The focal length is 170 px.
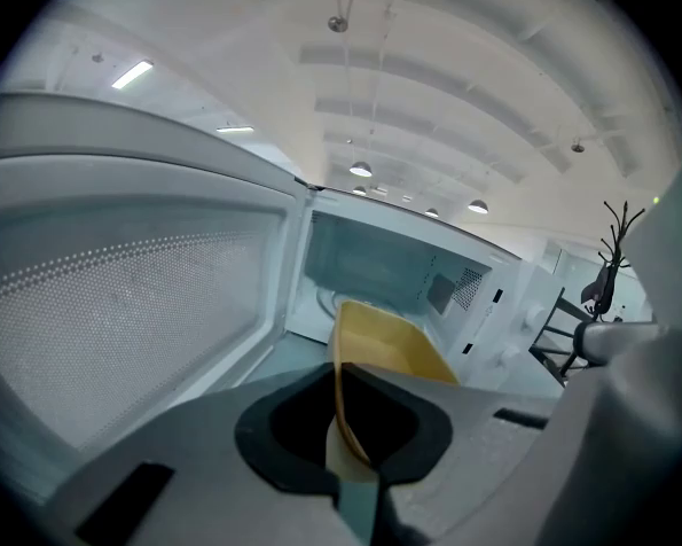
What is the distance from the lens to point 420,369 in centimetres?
15.8

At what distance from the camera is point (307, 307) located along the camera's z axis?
12.59 inches

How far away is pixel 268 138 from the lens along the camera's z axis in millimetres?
2422

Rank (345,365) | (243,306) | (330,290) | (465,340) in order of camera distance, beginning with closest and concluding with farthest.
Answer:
(345,365)
(243,306)
(465,340)
(330,290)

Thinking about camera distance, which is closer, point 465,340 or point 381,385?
point 381,385

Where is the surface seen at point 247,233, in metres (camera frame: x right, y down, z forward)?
(-0.087, -0.037, 0.146)

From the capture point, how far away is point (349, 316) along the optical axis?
189mm

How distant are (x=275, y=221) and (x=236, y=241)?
0.177ft

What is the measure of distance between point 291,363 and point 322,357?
5.3cm

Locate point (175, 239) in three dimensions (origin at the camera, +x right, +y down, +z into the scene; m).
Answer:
(-0.101, -0.022, 0.081)

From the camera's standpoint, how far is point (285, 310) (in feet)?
0.879

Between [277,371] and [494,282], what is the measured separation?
353 millimetres

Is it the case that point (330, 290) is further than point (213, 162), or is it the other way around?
point (330, 290)

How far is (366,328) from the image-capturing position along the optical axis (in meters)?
0.195

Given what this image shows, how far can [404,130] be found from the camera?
330.0 centimetres

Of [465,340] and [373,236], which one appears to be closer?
[465,340]

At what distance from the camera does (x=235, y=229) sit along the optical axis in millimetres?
131

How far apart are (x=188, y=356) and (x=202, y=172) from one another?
14.3 cm

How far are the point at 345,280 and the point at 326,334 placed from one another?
0.797 ft

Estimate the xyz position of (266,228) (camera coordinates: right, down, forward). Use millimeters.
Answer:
(-78, -47, 171)

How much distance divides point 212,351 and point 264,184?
0.167m

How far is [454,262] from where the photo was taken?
33.5cm

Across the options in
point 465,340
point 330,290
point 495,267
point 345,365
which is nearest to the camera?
point 345,365
